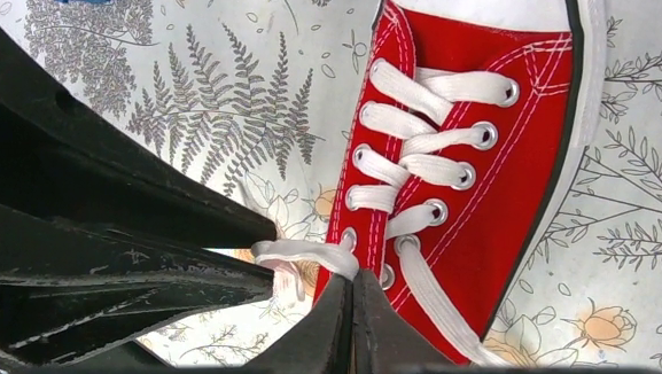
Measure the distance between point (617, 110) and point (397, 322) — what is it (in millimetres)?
142

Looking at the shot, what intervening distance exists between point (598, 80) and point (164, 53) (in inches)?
9.98

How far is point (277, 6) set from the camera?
272mm

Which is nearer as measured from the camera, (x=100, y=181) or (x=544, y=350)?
(x=100, y=181)

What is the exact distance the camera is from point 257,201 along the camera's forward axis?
0.290m

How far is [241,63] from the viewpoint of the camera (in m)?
0.289

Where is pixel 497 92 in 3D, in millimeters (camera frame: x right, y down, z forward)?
(56, -32, 167)

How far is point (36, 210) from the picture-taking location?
0.151 metres

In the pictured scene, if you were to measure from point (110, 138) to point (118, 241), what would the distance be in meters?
0.032

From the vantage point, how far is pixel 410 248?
0.573 feet

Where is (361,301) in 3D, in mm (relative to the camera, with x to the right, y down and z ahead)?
(7, 26, 113)

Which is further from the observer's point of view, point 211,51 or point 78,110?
point 211,51

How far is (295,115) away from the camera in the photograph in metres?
0.270

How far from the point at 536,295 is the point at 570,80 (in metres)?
0.092

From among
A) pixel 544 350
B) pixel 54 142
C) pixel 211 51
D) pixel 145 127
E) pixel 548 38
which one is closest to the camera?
pixel 54 142

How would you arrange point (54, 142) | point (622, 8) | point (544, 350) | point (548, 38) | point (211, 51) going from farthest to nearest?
point (211, 51) → point (544, 350) → point (622, 8) → point (548, 38) → point (54, 142)

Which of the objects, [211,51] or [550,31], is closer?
[550,31]

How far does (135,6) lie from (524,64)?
0.266m

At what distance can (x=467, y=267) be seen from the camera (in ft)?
0.588

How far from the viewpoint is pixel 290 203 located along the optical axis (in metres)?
0.277

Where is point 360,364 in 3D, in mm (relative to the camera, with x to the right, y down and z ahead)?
(5, 28, 77)

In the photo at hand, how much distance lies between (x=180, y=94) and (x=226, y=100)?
4.0cm

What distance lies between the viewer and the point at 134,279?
5.50 inches
